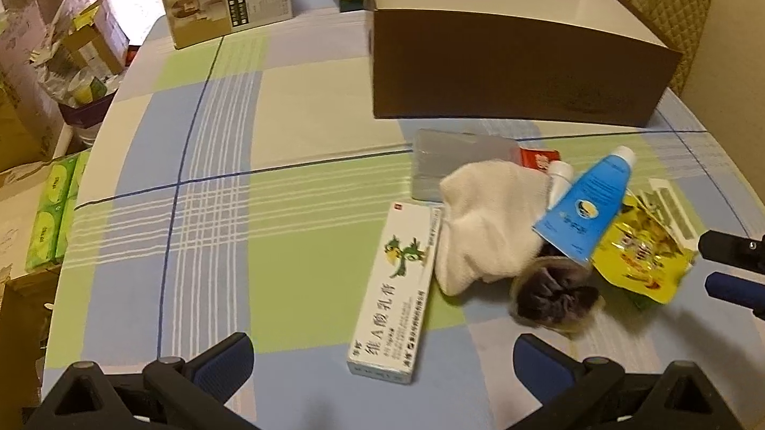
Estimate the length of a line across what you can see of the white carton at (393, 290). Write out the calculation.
True size ≈ 3.8 cm
Opposite edges: (367, 286), (427, 297)
Size in the image = sqrt((427 - 367)^2 + (297 - 286)^2) = 61 px
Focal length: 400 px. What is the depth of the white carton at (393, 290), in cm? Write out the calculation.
Depth = focal length * true size / size in the image = 400 * 3.8 / 61 = 24.9 cm
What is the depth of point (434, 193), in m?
0.316
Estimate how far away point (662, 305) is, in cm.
27.2
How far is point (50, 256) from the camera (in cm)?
48.2
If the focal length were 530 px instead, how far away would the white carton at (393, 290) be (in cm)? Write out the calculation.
Depth = focal length * true size / size in the image = 530 * 3.8 / 61 = 33.0 cm
